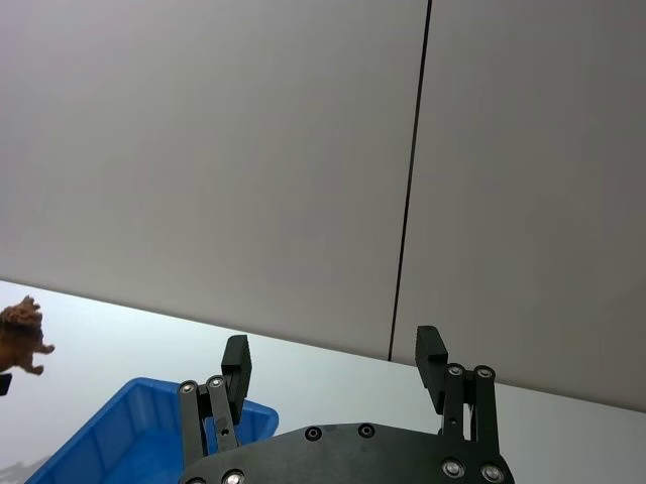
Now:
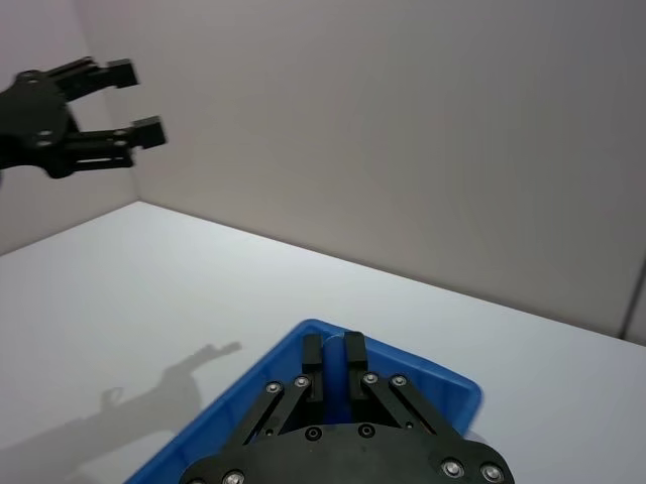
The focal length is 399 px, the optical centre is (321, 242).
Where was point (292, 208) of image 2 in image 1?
[122, 270]
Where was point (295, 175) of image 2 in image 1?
[125, 240]
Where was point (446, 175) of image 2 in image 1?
[258, 243]
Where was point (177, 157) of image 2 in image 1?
out of view
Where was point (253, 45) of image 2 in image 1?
[80, 122]
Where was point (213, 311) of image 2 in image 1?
[33, 382]
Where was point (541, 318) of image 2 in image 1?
[336, 351]
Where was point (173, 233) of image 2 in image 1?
out of view
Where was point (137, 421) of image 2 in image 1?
out of view
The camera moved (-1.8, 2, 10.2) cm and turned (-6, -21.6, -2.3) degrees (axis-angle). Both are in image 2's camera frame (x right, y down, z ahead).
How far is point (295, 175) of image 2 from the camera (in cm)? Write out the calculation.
Match in image 1: (125, 240)
Lens distortion: small
Without the rotation = (125, 240) rotated by (6, 21.6, 2.3) degrees = (290, 196)
Shift in y = 196 - 175 = 21 px
Pixels from centre = 196 - 242 = -46 px
Depth = (focal length * move down - pixels from centre * move ahead) / shift = (399 * 2 - (-46) * 10.2) / 21 = (798 - (-469.2)) / 21 = 1267.2 / 21 = 60.3 cm
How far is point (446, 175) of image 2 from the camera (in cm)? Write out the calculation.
Match in image 1: (258, 243)
Lens distortion: small
Without the rotation = (258, 243) rotated by (6, 21.6, 2.3) degrees = (411, 201)
Shift in x = 411 - 446 = -35 px
Pixels from centre = 411 - 321 = 90 px
Depth = (focal length * move right - pixels from centre * move ahead) / shift = (399 * (-1.8) - 90 * 10.2) / (-35) = (-718.2 - 918) / (-35) = -1636.2 / (-35) = 46.7 cm
